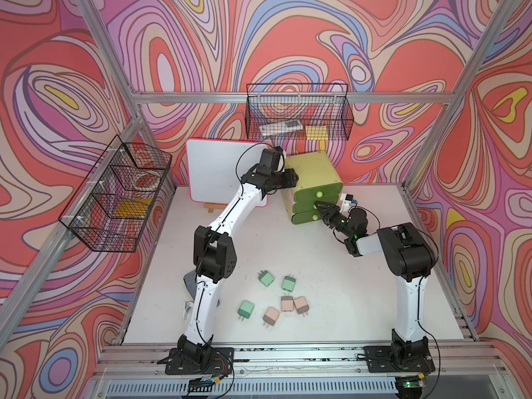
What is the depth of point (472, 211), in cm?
84.2
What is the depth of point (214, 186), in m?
1.05
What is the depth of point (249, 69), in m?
0.86
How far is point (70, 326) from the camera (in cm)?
65.7
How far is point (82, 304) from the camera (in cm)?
70.5
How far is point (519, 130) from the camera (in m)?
0.67
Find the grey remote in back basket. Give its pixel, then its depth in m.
(281, 127), 0.905 m
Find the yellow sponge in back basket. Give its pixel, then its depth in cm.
(321, 132), 92.7 cm
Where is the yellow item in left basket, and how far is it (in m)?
(125, 208), 0.727 m
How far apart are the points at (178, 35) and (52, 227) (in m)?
0.67
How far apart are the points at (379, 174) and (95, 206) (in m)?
1.17
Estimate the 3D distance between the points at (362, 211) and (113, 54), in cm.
96.3
